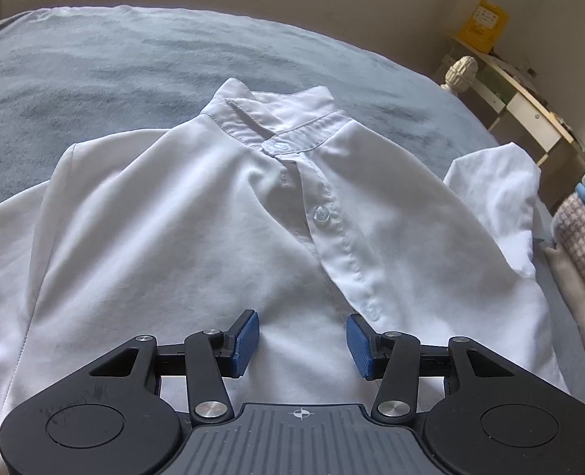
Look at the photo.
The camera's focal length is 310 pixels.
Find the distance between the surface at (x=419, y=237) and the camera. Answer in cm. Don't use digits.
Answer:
twenty-three centimetres
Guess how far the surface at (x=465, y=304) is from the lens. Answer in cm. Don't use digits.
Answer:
twenty-one centimetres
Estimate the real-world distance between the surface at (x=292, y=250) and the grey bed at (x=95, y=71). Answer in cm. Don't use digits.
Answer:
twenty-eight centimetres
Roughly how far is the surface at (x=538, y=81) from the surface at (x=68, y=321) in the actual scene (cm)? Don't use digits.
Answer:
one hundred eighty-four centimetres
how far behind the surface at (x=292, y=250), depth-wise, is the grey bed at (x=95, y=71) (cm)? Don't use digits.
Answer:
six centimetres
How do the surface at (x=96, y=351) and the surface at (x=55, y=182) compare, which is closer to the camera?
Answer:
the surface at (x=96, y=351)
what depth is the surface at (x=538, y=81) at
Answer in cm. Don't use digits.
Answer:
one hundred four centimetres
